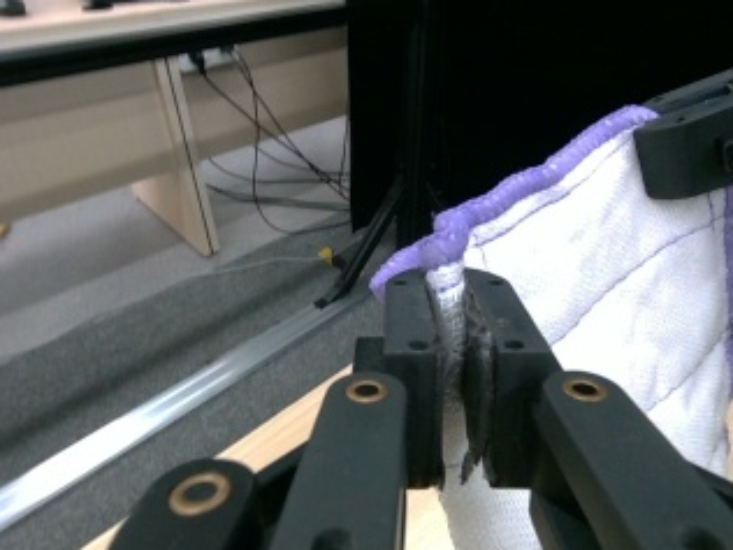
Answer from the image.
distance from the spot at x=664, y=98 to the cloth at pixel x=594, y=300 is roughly 6.7 centimeters
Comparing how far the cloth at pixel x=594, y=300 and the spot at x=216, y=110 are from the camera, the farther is the spot at x=216, y=110.
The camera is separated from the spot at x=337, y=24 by 111.7 centimeters.
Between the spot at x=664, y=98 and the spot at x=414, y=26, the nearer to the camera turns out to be the spot at x=664, y=98.
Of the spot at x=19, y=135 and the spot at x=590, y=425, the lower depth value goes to the spot at x=590, y=425.
